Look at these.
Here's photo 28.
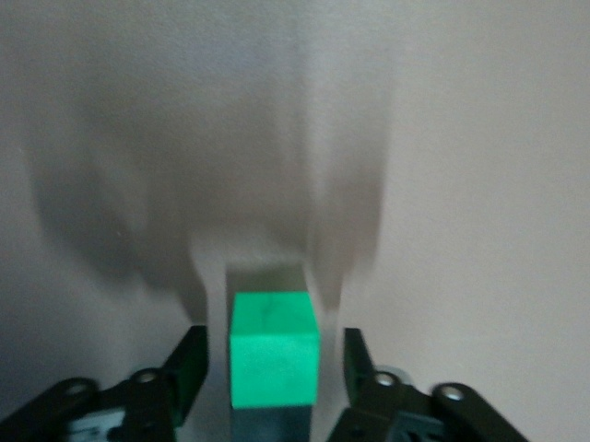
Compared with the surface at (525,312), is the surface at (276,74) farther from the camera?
No.
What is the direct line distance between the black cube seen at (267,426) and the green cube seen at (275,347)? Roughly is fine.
0.05 m.
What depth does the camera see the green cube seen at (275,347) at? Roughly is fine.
0.13 m.
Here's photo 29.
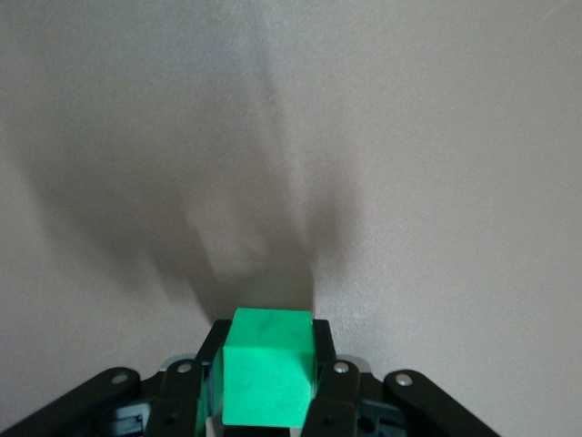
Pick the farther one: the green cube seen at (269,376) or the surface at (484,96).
The surface at (484,96).
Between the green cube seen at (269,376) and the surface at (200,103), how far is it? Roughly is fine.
0.11 m.
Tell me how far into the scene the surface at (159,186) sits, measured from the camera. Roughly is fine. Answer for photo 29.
0.15 m.
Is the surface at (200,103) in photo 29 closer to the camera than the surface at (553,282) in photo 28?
Yes.
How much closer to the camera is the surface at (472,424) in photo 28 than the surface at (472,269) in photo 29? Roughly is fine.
0.08 m.
